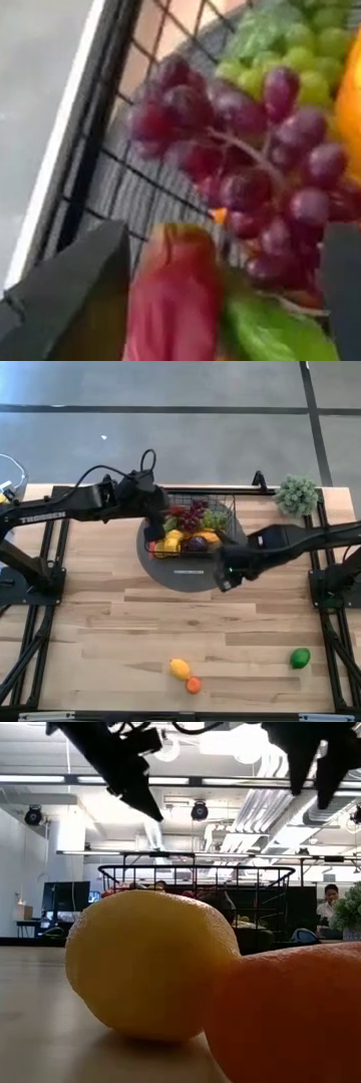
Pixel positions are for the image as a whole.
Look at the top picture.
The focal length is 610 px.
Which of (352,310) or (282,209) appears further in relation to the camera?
(282,209)

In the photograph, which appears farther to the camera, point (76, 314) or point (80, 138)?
point (80, 138)

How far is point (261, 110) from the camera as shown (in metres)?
0.26

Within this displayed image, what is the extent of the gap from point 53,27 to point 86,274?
1751 millimetres

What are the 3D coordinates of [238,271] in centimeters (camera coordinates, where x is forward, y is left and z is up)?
(27.9, -2.6, -4.0)

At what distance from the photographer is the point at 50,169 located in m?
0.42

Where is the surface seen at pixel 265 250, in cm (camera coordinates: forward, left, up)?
(24.5, -3.4, -2.7)

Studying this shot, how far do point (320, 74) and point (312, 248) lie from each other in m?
0.10

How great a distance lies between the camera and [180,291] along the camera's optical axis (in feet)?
0.83

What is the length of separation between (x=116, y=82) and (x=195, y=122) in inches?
7.18

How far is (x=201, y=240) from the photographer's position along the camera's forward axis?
281 millimetres

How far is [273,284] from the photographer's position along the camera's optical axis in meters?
0.25

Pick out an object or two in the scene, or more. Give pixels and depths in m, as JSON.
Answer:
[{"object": "red chili", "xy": [163, 348], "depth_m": 0.236}]

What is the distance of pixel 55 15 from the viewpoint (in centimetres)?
175.0

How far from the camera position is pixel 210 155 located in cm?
25.2

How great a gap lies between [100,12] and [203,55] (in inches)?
3.90

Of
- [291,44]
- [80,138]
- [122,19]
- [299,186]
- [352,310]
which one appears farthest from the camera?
[122,19]

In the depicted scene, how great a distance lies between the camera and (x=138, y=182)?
15.21 inches
